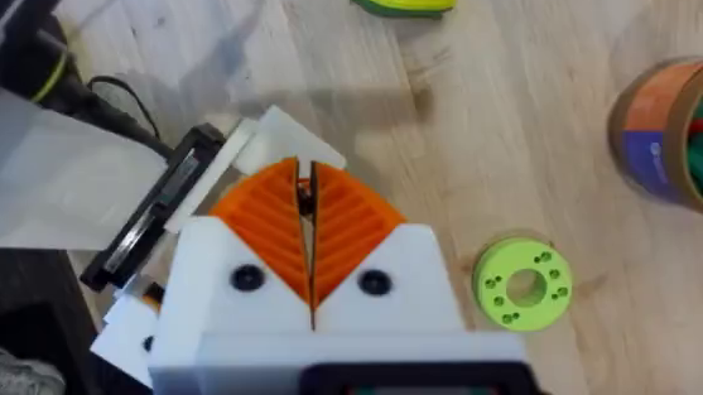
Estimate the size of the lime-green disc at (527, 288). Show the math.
Real span ≈ 9.3 cm
Endpoints: (487, 249), (557, 318)
Span in pixels = √((557 − 487)² + (318 − 249)²) = 98 px
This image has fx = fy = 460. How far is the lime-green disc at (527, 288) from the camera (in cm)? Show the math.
Distance = focal length × real span ÷ span in pixels = 460 × 9.3 ÷ 98 = 43.7 cm
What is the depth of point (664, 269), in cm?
45.0
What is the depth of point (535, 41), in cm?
42.3
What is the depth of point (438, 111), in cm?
42.9
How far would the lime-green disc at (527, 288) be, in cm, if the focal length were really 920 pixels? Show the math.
Distance = focal length × real span ÷ span in pixels = 920 × 9.3 ÷ 98 = 87.3 cm
